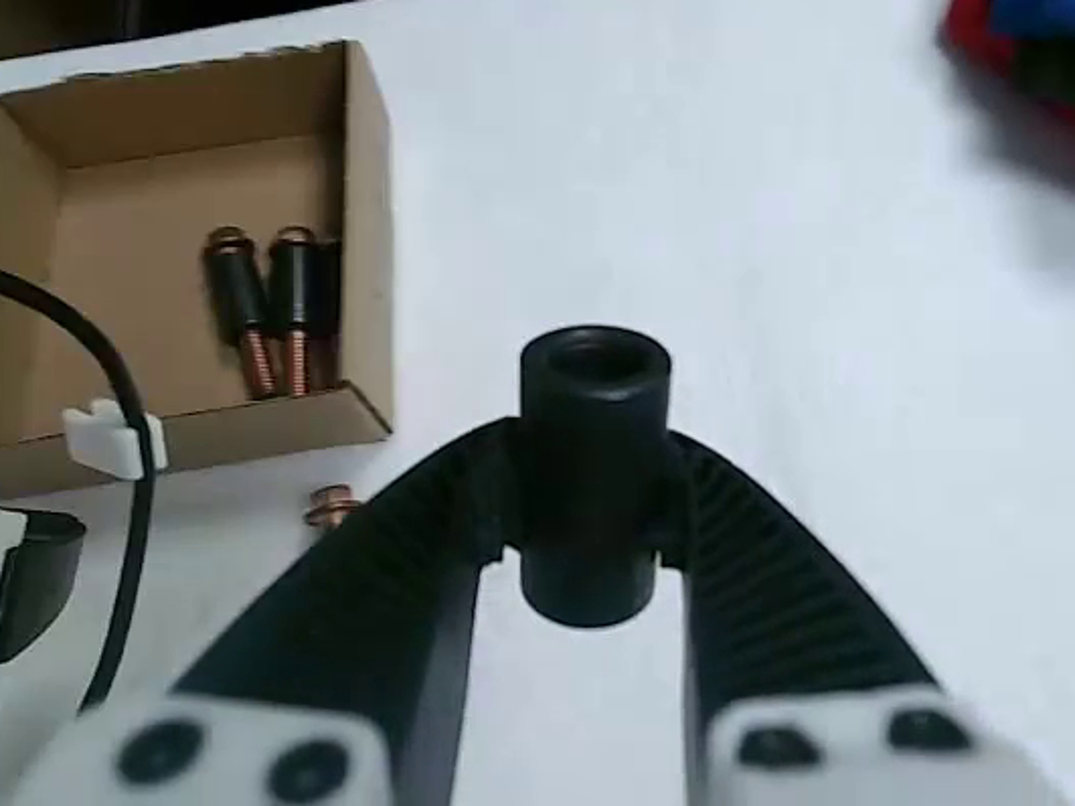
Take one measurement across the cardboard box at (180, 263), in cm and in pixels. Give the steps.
Actual size: about 16.2 cm
Endpoints: (154, 71), (208, 465)
Size in pixels = sqrt((208 - 154)^2 + (465 - 71)^2) = 398 px
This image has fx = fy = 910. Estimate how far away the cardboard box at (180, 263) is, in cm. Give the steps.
Depth = focal length * actual size / size in pixels = 910 * 16.2 / 398 = 37.0 cm
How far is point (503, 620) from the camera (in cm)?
31.1
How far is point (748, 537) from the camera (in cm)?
11.1
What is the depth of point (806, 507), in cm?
32.1
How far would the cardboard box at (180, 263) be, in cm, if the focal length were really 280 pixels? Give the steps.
Depth = focal length * actual size / size in pixels = 280 * 16.2 / 398 = 11.4 cm
